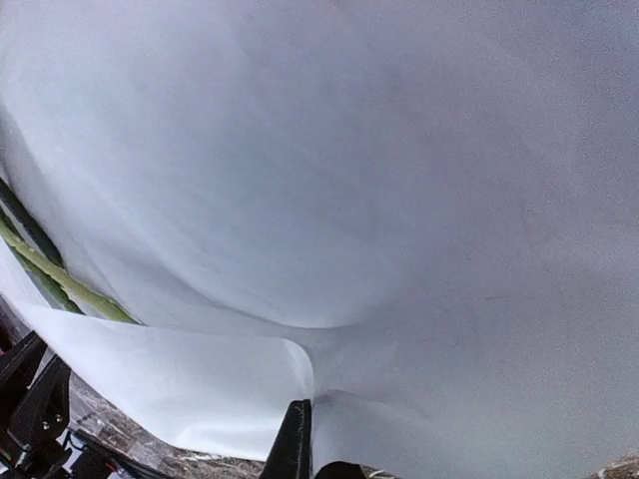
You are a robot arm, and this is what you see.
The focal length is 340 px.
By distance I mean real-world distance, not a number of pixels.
point-to-point distance the point at (99,361)–the point at (207,269) = 12.6 centimetres.
depth margin the point at (99,361) over the point at (216,338) = 4.7 centimetres.
the point at (271,367) depth = 11.0 centimetres.
the point at (207,269) camera range = 9.7 centimetres.
